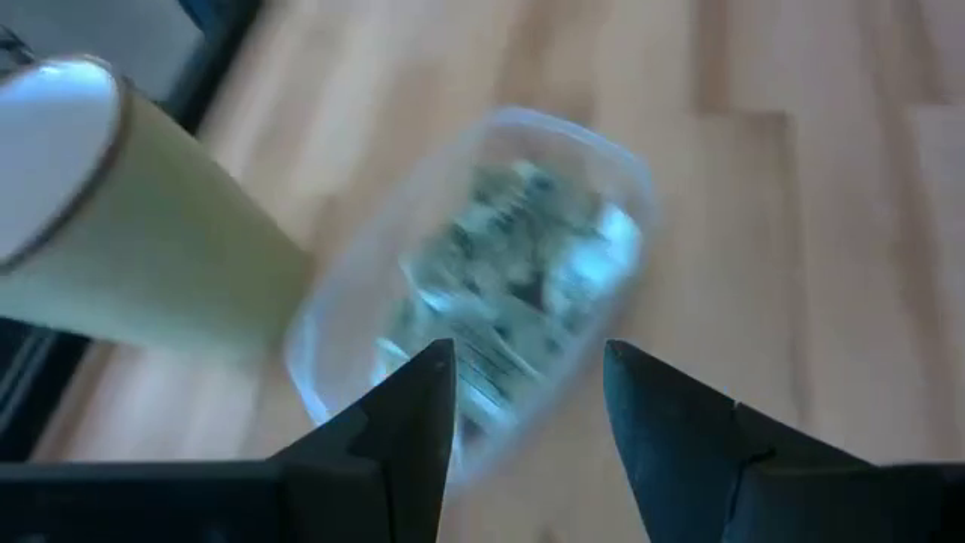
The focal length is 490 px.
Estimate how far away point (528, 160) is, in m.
0.248
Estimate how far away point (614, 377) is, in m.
0.098
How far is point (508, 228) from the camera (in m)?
0.208
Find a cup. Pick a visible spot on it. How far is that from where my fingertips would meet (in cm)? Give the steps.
Where the fingertips would meet: pixel (531, 361), depth ≈ 11.0 cm
Cup: pixel (153, 263), depth ≈ 17.1 cm
Ahead = object depth − fingertip depth = 17.1 − 11.0 = 6.1 cm
Right of the fingertips ≈ -12.8 cm
Down from the fingertips ≈ -2.4 cm
Total distance = √(ahead² + right² + down²) = √(6.1² + (-12.8)² + (-2.4)²) = 14.4 cm
